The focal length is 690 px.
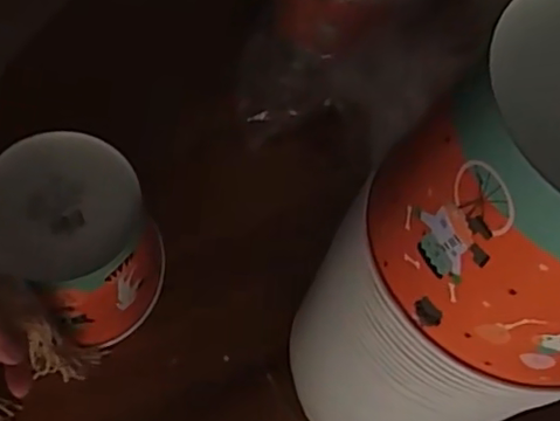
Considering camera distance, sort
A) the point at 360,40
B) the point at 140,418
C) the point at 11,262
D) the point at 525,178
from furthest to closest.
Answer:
the point at 360,40, the point at 140,418, the point at 11,262, the point at 525,178

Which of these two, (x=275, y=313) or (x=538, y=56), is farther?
(x=275, y=313)

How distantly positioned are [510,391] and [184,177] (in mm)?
373

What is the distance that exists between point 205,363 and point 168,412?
54 millimetres

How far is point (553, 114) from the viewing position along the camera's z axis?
10.33 inches

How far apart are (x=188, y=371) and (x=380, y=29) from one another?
0.36 m

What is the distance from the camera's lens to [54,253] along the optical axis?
508 mm

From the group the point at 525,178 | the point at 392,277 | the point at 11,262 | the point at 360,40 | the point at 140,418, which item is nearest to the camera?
the point at 525,178

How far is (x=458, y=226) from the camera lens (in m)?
0.29

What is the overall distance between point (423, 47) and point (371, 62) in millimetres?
51

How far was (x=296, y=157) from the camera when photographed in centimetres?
71.8

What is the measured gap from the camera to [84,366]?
0.59 meters

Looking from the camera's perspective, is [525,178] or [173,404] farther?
[173,404]

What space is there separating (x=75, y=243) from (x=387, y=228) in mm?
269

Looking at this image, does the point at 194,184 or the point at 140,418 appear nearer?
the point at 140,418

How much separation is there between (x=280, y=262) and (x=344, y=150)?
138 mm

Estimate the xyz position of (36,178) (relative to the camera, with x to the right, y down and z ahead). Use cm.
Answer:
(-19.2, -2.5, 53.0)

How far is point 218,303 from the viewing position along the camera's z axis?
64.4 cm

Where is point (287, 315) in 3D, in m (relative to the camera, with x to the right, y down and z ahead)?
(0.006, 0.097, 0.643)

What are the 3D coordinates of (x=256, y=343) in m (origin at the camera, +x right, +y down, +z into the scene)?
(-0.022, 0.122, 0.633)

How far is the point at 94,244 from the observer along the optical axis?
1.702 ft

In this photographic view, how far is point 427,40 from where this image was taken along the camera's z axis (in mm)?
652

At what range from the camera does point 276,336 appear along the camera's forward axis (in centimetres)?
63.7
